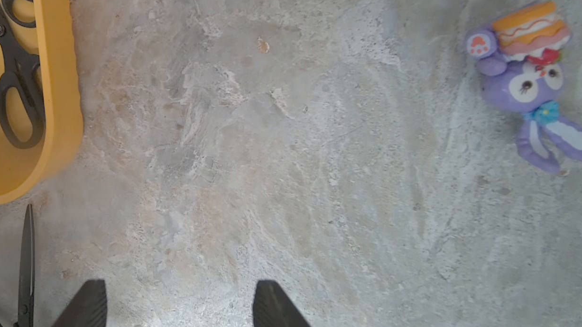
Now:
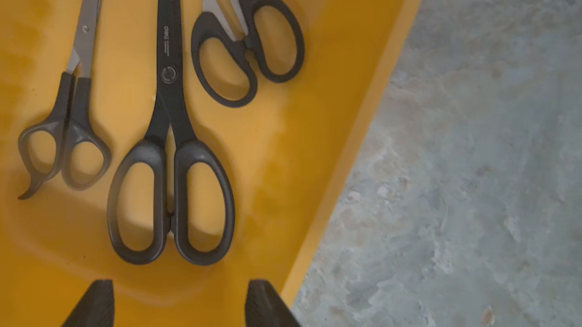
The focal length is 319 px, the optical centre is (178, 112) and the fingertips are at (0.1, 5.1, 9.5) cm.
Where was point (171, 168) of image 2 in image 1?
[26, 81]
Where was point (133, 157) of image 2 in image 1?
[3, 88]
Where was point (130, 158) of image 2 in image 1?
[2, 89]
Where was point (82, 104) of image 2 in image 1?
out of view
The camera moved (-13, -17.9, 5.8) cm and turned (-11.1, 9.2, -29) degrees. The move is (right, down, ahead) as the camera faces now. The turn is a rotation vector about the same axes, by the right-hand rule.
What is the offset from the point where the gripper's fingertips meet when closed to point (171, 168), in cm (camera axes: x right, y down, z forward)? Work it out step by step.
Same point in image 1: (26, 81)
Lens distortion: small
Without the rotation = (26, 81) rotated by (11.1, -9.2, 29) degrees = (5, -84)
Shift in y = -84 - 168 = -252 px
Pixels from centre = -84 - 112 = -196 px
Depth = (focal length * move down - pixels from centre * move ahead) / shift = (319 * (-17.9) - (-196) * 5.8) / (-252) = (-5710.1 - (-1136.8)) / (-252) = -4573.3 / (-252) = 18.1 cm
Right of the camera: about -0.4 cm
Down from the camera: about 3.0 cm
Offset = (right, down, depth) - fingertips = (-0.4, 3.0, 18.1) - (0.1, 5.1, 9.5) = (-0.5, -2.1, 8.6) cm
Would the fingertips close on that exact spot? no
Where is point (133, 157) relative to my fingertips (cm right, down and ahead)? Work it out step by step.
Same point in image 1: (3, 88)
Lens distortion: small
Without the rotation = (3, 88) rotated by (11.1, -9.2, 29) degrees = (-25, -92)
Shift in y = -92 - 157 = -249 px
Pixels from centre = -92 - 112 = -204 px
Depth = (focal length * move down - pixels from centre * move ahead) / shift = (319 * (-17.9) - (-204) * 5.8) / (-249) = (-5710.1 - (-1183.2)) / (-249) = -4526.9 / (-249) = 18.2 cm
Right of the camera: about -2.6 cm
Down from the camera: about 2.4 cm
Offset = (right, down, depth) - fingertips = (-2.6, 2.4, 18.2) - (0.1, 5.1, 9.5) = (-2.7, -2.7, 8.7) cm
Would the fingertips close on that exact spot? no
